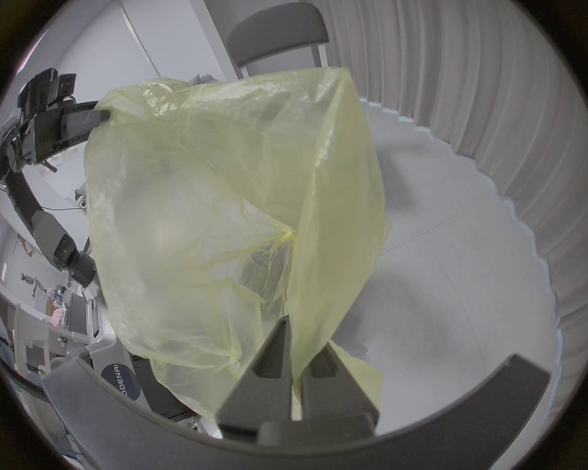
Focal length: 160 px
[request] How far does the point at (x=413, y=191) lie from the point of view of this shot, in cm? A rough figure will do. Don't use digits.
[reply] sixty-two centimetres
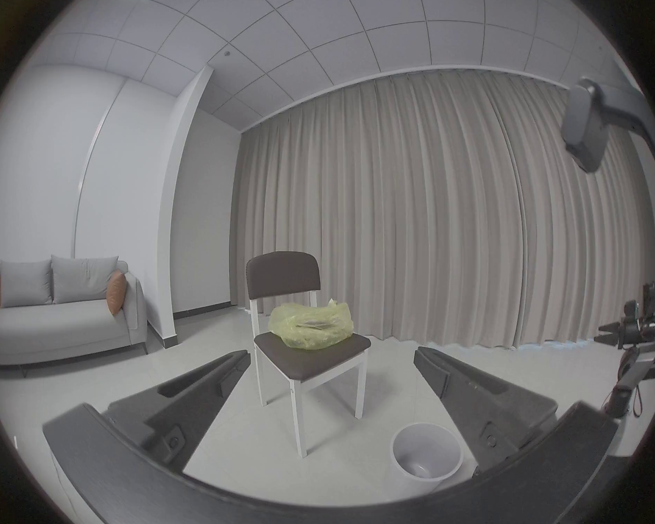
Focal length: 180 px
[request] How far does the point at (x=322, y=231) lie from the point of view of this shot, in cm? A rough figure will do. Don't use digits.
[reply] one hundred ninety-two centimetres
